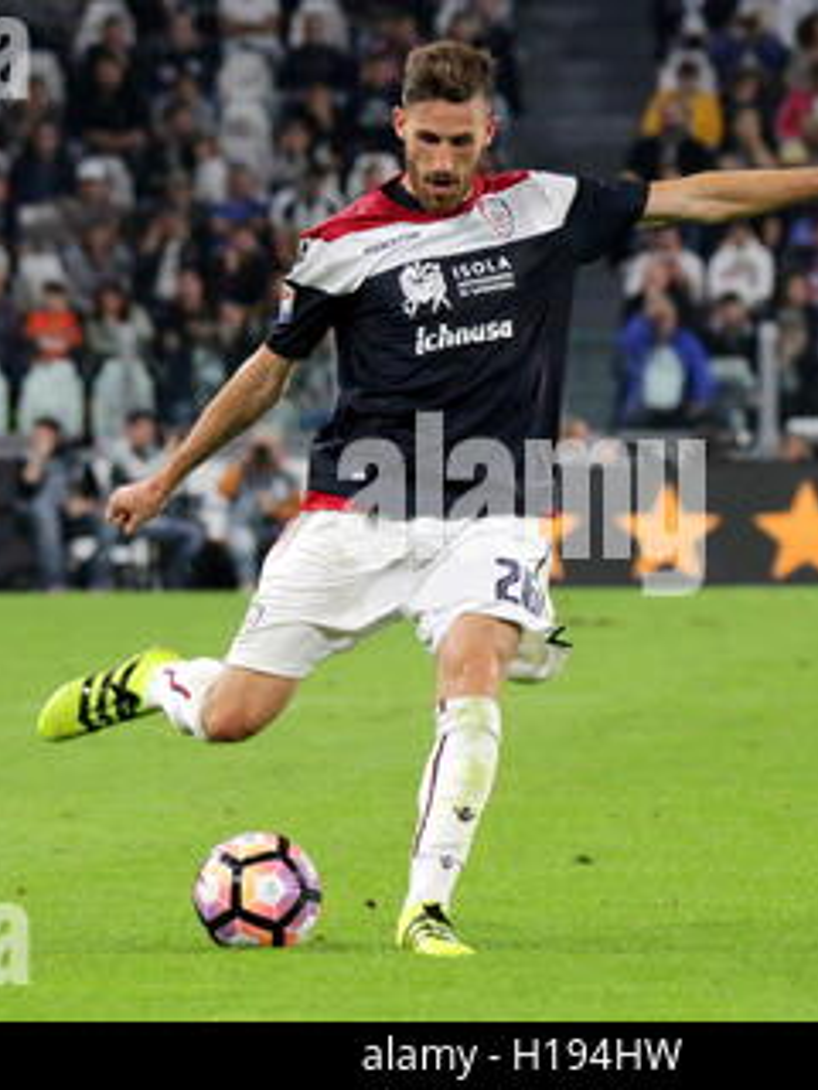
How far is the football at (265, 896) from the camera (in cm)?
939.8
